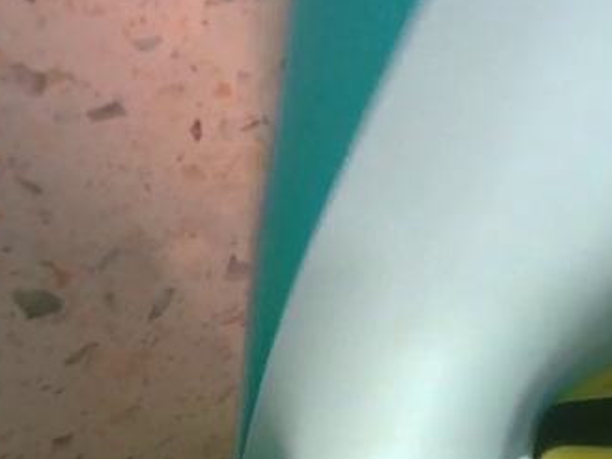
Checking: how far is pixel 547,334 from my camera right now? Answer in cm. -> 12.3
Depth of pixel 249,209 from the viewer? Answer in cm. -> 7.5
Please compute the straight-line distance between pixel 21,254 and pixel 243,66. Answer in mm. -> 27
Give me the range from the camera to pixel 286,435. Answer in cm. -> 8.9
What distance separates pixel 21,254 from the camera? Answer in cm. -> 6.0
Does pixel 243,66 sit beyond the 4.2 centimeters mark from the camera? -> Yes
